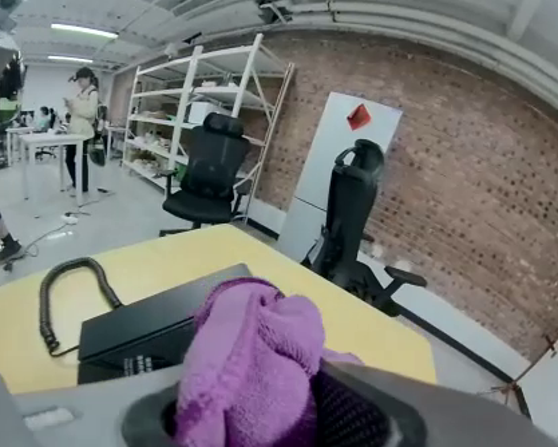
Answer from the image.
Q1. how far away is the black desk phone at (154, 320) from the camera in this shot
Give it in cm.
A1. 14.9 centimetres

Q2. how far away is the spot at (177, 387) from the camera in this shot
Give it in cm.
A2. 5.5 centimetres

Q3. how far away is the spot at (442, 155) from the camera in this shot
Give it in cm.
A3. 145.4 centimetres

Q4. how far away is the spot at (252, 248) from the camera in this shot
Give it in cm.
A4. 47.3 centimetres

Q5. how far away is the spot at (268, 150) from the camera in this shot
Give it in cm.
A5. 237.0 centimetres

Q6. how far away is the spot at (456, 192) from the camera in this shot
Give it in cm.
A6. 141.3 centimetres

